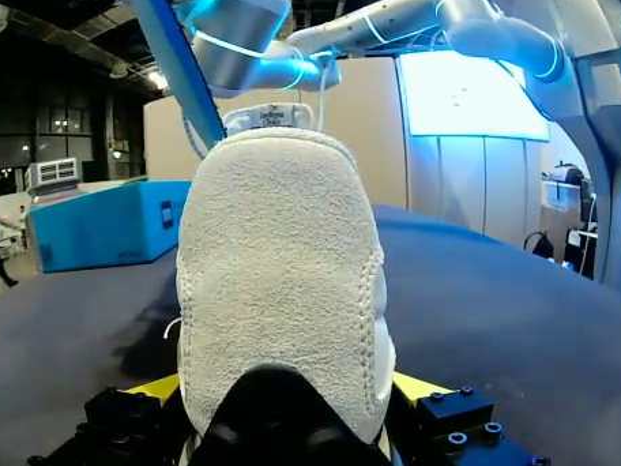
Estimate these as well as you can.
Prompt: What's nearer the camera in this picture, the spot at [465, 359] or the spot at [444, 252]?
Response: the spot at [465, 359]

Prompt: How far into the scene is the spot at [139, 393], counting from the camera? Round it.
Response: 7 cm

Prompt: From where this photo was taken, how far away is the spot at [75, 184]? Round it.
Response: 239 cm

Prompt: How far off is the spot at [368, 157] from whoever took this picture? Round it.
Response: 221 cm

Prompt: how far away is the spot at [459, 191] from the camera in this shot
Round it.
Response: 222 cm

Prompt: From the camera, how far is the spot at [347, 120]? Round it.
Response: 218 cm

